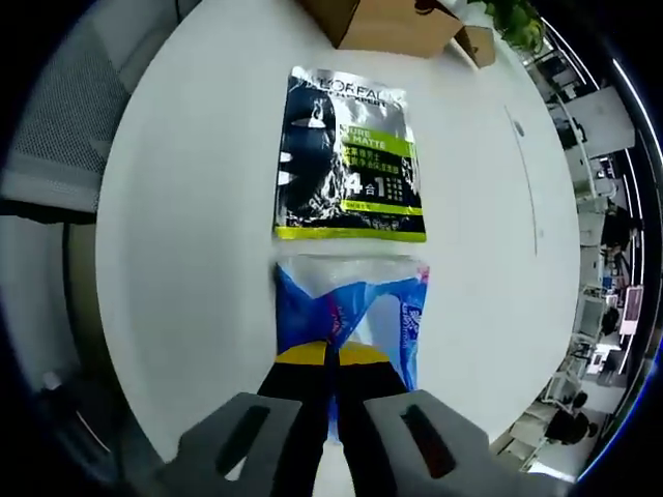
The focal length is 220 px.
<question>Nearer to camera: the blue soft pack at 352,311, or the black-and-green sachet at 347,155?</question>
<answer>The blue soft pack</answer>
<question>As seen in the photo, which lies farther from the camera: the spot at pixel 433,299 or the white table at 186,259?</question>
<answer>The spot at pixel 433,299</answer>
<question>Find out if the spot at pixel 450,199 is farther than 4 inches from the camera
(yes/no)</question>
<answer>Yes</answer>
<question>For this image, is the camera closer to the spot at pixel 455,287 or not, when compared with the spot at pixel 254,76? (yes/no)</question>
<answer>No</answer>
